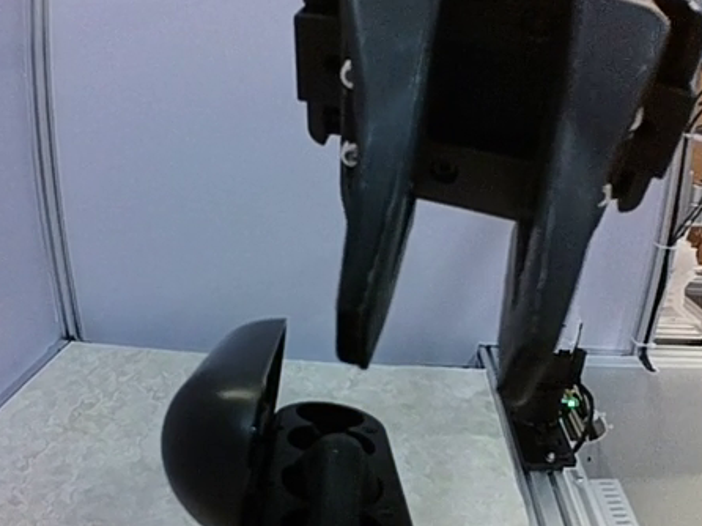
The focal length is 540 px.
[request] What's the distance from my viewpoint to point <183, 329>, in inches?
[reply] Approx. 35.1 inches
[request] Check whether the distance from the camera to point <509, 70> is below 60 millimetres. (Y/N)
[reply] N
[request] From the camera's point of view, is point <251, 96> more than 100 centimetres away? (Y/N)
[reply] N
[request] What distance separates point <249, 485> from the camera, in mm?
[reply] Approx. 63 millimetres
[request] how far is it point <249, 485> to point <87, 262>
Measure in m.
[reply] Approx. 0.923 metres
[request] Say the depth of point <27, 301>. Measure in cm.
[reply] Approx. 78.2 centimetres
